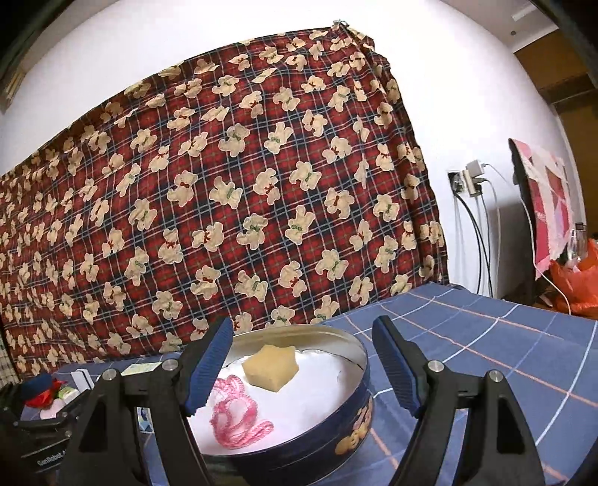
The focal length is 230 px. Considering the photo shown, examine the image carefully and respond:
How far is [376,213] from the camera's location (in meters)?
0.542

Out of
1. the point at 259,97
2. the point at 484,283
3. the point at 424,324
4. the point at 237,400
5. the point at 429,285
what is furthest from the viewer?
the point at 484,283

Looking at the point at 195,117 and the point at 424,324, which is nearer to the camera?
the point at 424,324

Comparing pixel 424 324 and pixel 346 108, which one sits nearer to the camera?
pixel 424 324

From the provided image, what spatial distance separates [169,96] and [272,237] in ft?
1.546

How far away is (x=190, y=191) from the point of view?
43.4cm

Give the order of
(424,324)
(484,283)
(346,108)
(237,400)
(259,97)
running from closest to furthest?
1. (237,400)
2. (424,324)
3. (259,97)
4. (346,108)
5. (484,283)

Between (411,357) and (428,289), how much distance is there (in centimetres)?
52.4

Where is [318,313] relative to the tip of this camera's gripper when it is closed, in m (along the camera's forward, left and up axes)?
(0.397, -0.037, -0.096)

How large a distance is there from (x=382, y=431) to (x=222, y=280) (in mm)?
411

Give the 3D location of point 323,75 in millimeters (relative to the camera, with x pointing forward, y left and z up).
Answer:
(501, -60, 517)

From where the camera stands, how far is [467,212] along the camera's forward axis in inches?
23.64

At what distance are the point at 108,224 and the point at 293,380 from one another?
0.513m

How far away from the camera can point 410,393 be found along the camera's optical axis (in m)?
0.063

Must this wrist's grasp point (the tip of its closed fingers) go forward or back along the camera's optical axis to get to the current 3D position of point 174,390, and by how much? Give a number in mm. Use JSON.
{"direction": "back", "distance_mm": 70}

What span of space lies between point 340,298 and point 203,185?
0.402 meters

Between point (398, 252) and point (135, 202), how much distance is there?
0.642m

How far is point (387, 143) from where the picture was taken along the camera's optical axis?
539 mm

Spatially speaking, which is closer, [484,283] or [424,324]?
[424,324]

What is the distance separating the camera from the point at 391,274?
0.549 meters

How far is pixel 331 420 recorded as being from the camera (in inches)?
5.36

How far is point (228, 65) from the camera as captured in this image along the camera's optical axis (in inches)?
17.27

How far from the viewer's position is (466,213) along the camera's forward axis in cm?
60.0

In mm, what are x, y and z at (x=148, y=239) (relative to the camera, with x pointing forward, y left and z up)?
(418, 332, 40)

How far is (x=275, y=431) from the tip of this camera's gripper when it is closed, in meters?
0.163

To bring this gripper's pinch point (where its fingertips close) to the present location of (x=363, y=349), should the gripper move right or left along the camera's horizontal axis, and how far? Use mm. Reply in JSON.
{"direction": "right", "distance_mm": 70}

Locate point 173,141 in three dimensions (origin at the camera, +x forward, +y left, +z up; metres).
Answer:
(0.430, 0.302, 0.273)
